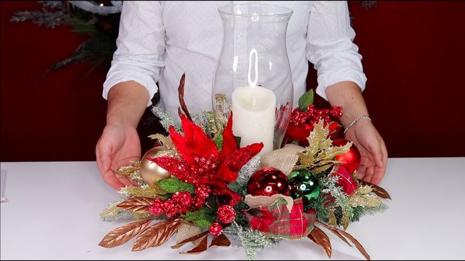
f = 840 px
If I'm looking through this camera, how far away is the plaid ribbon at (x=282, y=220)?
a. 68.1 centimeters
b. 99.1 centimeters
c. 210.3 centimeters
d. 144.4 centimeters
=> d
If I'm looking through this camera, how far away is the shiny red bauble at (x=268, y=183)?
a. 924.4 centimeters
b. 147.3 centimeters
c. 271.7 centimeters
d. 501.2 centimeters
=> b
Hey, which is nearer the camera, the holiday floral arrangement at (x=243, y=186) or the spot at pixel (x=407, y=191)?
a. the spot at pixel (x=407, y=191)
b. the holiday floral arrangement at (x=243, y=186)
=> b
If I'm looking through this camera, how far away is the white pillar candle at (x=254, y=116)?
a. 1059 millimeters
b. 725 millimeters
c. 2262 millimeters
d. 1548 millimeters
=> d
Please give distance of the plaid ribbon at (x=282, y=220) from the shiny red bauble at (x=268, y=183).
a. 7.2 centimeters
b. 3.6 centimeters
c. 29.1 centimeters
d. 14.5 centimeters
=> a
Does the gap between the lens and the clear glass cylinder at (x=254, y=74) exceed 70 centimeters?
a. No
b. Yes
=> b
